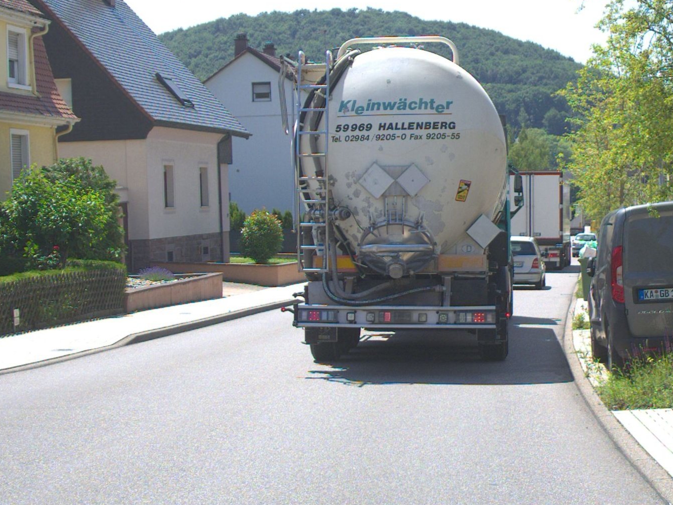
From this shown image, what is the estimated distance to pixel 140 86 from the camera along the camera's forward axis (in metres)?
50.5

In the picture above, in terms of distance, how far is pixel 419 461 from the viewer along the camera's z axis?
1209cm

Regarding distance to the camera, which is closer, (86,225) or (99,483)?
(99,483)

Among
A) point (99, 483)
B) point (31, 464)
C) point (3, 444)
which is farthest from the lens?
point (3, 444)

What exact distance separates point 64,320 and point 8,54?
452 inches

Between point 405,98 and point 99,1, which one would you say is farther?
point 99,1

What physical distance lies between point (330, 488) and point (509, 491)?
1118 millimetres

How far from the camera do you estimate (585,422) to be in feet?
48.7

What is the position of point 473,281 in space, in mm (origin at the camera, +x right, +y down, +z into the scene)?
(1567, 327, 19646)

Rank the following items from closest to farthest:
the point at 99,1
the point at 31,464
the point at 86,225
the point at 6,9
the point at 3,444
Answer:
the point at 31,464
the point at 3,444
the point at 86,225
the point at 6,9
the point at 99,1

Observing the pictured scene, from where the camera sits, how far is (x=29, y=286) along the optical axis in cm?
2756

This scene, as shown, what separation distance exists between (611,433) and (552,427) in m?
0.61

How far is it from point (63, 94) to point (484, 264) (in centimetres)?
2455

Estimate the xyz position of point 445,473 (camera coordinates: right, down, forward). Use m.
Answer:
(0.73, 1.47, 11.46)

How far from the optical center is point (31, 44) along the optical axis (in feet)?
134

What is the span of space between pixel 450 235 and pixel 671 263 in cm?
294

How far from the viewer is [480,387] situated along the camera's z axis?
60.4 ft

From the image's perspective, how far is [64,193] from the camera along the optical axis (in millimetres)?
38672

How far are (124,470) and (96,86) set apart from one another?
40.2m

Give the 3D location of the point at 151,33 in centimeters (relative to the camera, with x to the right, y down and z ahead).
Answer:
(-637, -751, 5952)

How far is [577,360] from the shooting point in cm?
2209

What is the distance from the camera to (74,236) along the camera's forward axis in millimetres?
32920

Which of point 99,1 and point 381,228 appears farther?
point 99,1
